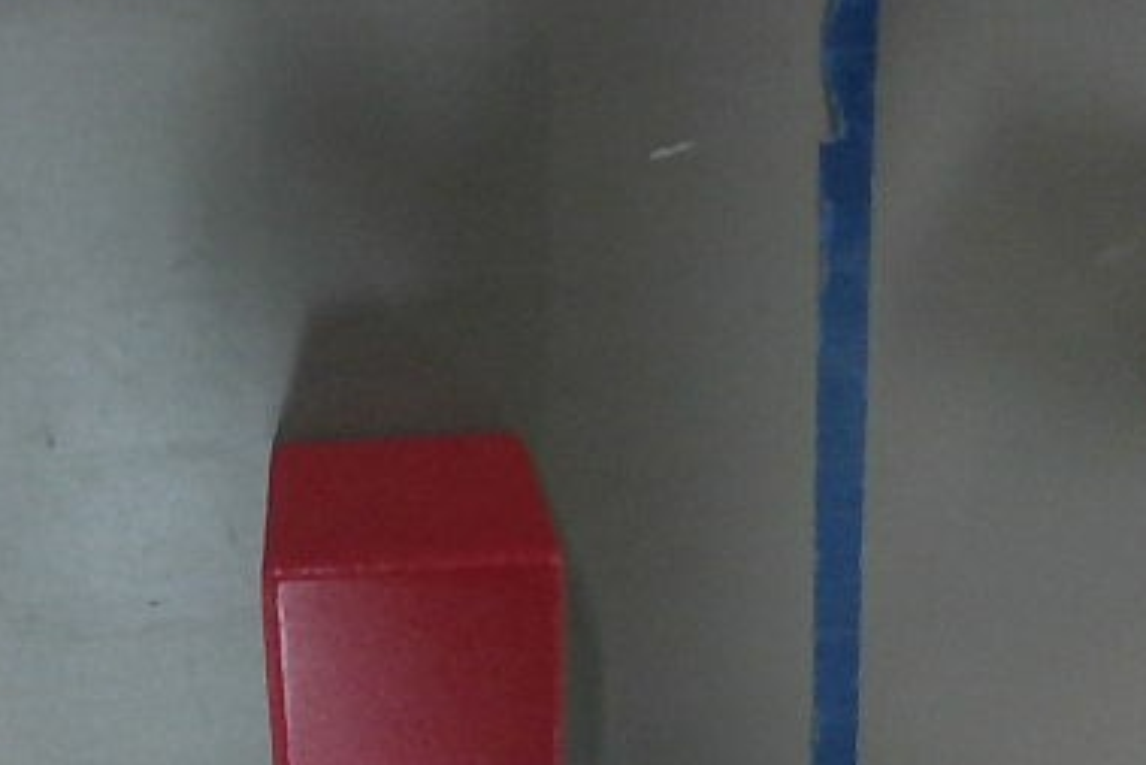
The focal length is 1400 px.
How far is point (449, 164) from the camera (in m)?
0.246
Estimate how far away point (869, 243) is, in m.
0.255
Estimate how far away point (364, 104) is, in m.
0.242
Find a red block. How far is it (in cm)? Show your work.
Location: (412, 624)
Edge pixels: (264, 628), (566, 617)
Apparent size = sqrt((566 - 264)^2 + (628 - 617)^2) = 302 px
Physical size: about 4.8 cm
Depth = focal length * physical size / apparent size = 1400 * 4.8 / 302 = 22.3 cm
